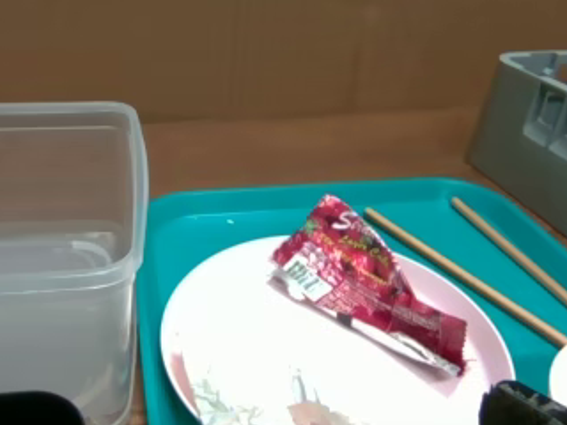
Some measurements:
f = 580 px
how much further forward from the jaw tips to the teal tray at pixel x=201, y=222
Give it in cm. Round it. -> 32 cm
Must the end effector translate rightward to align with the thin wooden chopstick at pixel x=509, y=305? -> yes
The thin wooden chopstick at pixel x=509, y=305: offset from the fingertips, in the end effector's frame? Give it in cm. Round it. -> 19 cm to the right, then 15 cm down, then 23 cm forward
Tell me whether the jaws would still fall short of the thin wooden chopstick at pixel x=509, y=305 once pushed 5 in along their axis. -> yes
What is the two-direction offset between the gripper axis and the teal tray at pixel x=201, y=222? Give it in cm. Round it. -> 1 cm to the left, then 14 cm down
